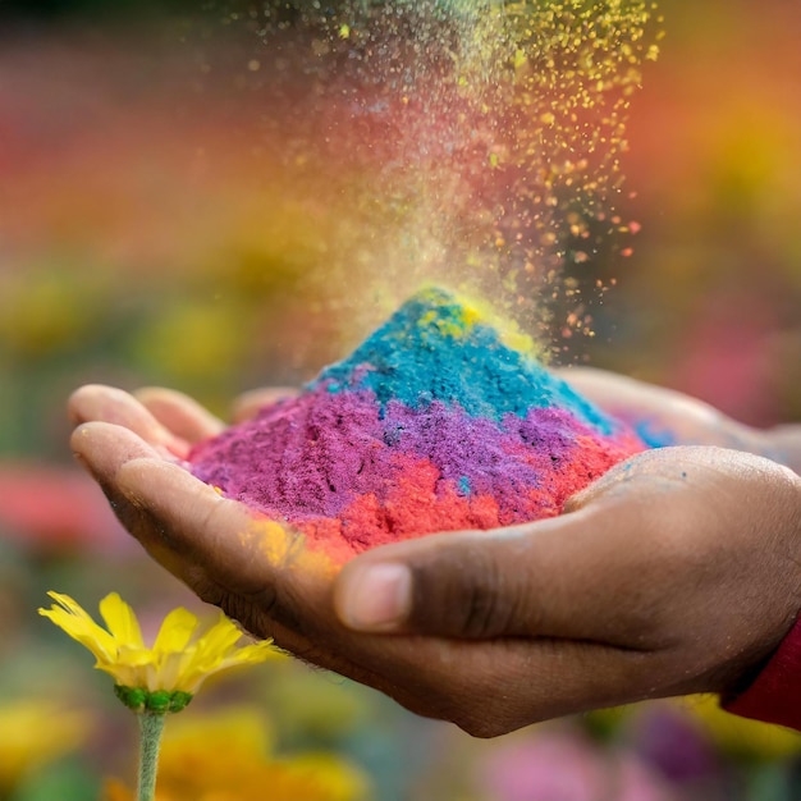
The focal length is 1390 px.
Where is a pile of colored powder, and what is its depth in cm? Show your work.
Location: (416, 435)
Opposite edges: (193, 470), (631, 431)
Size in pixels = √((631 - 193)² + (470 - 431)²) = 440 px
Real size ≈ 11.9 cm
Distance = focal length · real size / size in pixels = 1390 · 11.9 / 440 = 37.6 cm
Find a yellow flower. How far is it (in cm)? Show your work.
Location: (164, 657)
Opposite edges: (39, 610), (274, 657)
Size in pixels = √((274 - 39)² + (657 - 610)²) = 240 px
Real size ≈ 5.7 cm
Distance = focal length · real size / size in pixels = 1390 · 5.7 / 240 = 33.0 cm
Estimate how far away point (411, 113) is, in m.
0.411
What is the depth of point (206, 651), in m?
0.327
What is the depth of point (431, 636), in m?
0.316
